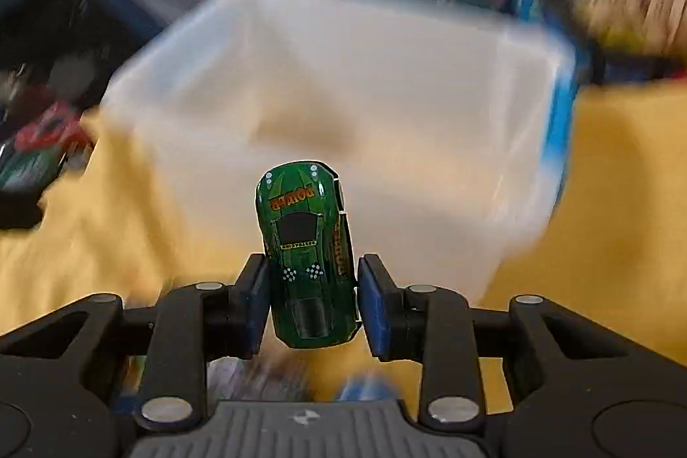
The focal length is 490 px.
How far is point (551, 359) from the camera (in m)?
0.066
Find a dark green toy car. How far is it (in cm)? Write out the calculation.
Pixel: (308, 257)
Edges: (294, 163), (321, 348)
Apparent size = √((321 - 294)² + (348 - 163)²) = 187 px
True size ≈ 5.3 cm
Distance from the camera = focal length × true size / apparent size = 490 × 5.3 / 187 = 13.9 cm
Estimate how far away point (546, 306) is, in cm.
8.6
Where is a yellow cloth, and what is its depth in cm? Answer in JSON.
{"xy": [648, 185], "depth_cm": 32.9}
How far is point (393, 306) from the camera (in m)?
0.099
